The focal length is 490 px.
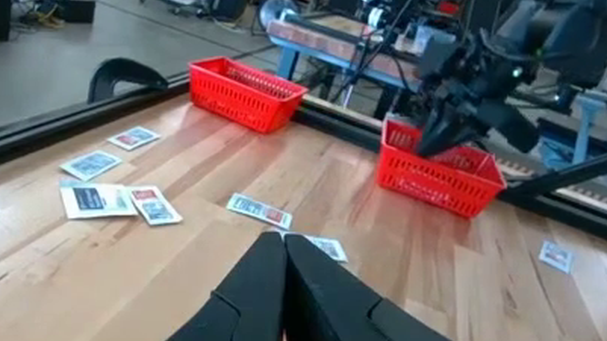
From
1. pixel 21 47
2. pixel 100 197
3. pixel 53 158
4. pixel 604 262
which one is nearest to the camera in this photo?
pixel 100 197

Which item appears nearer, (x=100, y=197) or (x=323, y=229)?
(x=100, y=197)

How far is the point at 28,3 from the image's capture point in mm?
3168

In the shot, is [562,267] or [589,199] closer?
[562,267]

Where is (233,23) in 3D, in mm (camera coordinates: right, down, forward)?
(-589, -1224, 4060)

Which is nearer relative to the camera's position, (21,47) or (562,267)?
(562,267)

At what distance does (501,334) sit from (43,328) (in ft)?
1.129

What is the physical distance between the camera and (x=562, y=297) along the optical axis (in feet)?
1.650

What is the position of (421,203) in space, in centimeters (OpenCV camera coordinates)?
(14.0, 4.0, 61.1)

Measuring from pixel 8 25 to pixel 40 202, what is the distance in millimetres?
3109

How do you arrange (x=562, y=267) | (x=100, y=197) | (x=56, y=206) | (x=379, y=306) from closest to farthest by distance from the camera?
(x=379, y=306) < (x=56, y=206) < (x=100, y=197) < (x=562, y=267)

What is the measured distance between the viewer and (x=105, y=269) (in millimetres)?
326

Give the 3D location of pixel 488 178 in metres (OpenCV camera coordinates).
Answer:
(0.228, 0.010, 0.642)

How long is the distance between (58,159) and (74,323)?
0.211 metres

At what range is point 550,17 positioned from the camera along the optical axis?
0.481m

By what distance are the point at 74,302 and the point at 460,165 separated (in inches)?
20.71

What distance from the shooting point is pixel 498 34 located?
20.63 inches

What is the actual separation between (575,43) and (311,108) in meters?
0.395

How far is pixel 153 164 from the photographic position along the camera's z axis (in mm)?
487

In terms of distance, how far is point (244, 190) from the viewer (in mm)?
502

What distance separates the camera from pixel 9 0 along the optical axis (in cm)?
280.2

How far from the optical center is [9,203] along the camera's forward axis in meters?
0.354

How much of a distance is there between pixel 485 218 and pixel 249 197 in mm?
311
